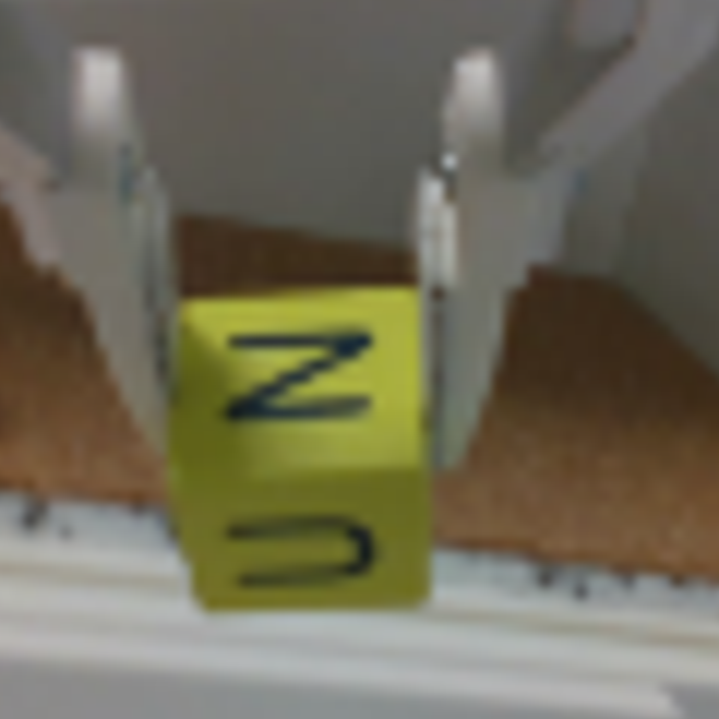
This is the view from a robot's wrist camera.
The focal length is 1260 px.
Point to the block.

(305, 449)

depth from camera for the spot at pixel (545, 413)
Give it in m. Just the number.

0.401

